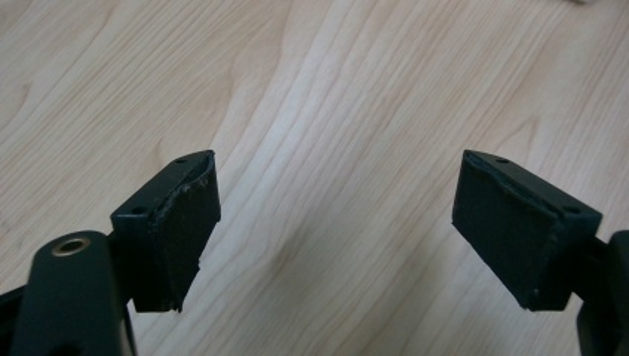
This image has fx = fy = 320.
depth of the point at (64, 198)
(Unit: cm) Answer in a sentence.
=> The range from the camera to the point at (64, 198) is 14.7 centimetres.
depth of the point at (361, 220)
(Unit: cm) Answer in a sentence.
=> The range from the camera to the point at (361, 220) is 12.6 centimetres.
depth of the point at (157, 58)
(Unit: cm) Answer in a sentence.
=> The range from the camera to the point at (157, 58) is 17.3 centimetres.
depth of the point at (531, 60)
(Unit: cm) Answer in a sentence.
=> The range from the camera to the point at (531, 60) is 14.3 centimetres.
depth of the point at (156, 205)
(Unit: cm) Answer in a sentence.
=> The range from the camera to the point at (156, 205) is 7.0 centimetres.
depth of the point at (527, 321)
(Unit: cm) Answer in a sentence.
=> The range from the camera to the point at (527, 321) is 10.6 centimetres.
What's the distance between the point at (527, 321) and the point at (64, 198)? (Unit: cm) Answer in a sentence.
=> The direct distance between the point at (527, 321) and the point at (64, 198) works out to 19.5 centimetres.
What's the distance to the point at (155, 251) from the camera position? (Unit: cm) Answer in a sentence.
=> Along the camera's viewing axis, the point at (155, 251) is 6.9 centimetres out.
